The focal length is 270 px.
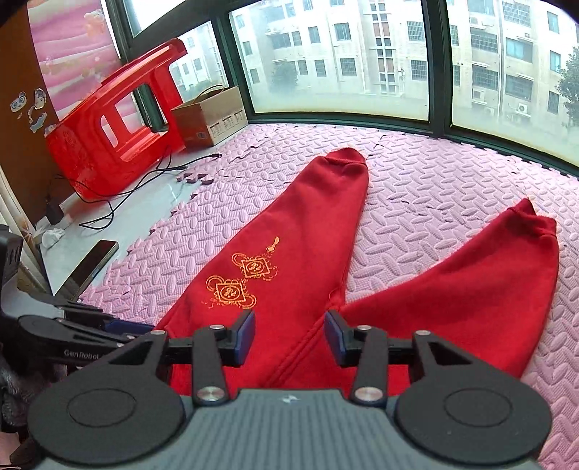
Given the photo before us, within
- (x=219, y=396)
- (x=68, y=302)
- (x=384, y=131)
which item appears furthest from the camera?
(x=384, y=131)

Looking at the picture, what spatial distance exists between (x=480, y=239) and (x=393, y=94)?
0.48 meters

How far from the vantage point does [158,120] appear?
1.09m

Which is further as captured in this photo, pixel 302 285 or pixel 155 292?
pixel 155 292

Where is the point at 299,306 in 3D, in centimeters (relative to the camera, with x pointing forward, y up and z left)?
(23.6, -5.0, -0.9)

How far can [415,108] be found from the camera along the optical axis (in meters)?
0.54

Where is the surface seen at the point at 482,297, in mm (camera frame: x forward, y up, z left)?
(200, -44, -179)

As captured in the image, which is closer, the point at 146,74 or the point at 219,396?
the point at 219,396

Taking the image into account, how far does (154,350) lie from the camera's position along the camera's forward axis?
7.3cm

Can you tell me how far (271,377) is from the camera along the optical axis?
188 mm

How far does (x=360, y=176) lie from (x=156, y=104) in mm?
1150

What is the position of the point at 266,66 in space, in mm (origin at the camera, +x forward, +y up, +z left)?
(668, 551, 68)

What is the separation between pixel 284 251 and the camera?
1.012 ft

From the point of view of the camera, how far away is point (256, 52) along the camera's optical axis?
642 mm

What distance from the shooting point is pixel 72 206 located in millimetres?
668

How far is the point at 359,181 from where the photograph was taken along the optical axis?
1.217 feet

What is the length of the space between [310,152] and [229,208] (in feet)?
0.70

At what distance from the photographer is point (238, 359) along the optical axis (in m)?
0.09

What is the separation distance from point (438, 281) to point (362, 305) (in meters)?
0.08

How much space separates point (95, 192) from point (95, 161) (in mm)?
109

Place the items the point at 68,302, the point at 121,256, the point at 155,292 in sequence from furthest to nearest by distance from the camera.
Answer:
the point at 121,256 > the point at 155,292 > the point at 68,302

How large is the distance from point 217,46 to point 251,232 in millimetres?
730

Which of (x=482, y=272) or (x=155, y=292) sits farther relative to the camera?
(x=155, y=292)
